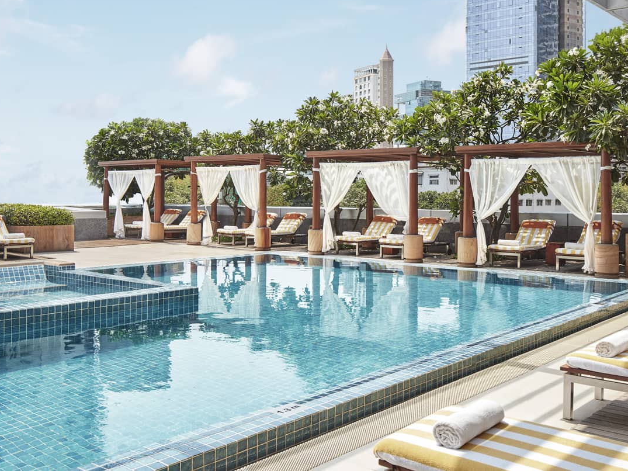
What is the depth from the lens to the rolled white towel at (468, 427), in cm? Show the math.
Edges: (435, 441), (501, 405)
True span across the view ≈ 30.6 cm
Span in the image = √((501 - 435)² + (441 - 405)²) = 75 px
Focal length ≈ 660 px
Distance = focal length · true span / span in the image = 660 · 30.6 / 75 = 269.3 cm
